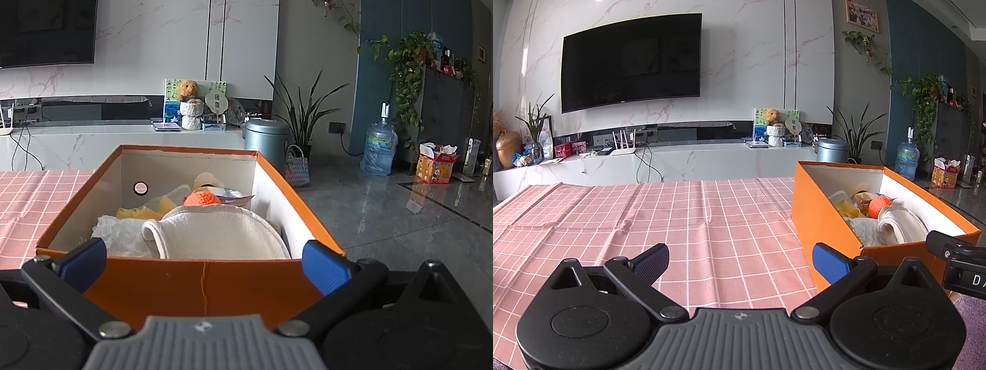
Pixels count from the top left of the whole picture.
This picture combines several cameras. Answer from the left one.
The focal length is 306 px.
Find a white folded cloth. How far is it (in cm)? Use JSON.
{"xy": [222, 233], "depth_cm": 28.8}
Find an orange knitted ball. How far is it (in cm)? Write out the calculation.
Pixel: (201, 198)
Opposite edges: (185, 198), (217, 196)
Apparent size = √((217 - 185)² + (198 - 196)²) = 32 px
Physical size ≈ 3.4 cm
Depth = focal length · physical size / apparent size = 306 · 3.4 / 32 = 32.5 cm
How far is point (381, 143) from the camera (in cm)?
208.3
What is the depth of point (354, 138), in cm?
227.1
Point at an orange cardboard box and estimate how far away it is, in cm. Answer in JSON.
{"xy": [210, 285], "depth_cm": 18.0}
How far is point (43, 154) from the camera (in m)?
1.509
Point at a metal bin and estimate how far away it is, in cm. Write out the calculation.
Pixel: (267, 139)
Opposite edges: (244, 144), (285, 148)
Apparent size = √((285 - 244)² + (148 - 144)²) = 41 px
Physical size ≈ 22.3 cm
Depth = focal length · physical size / apparent size = 306 · 22.3 / 41 = 166.4 cm
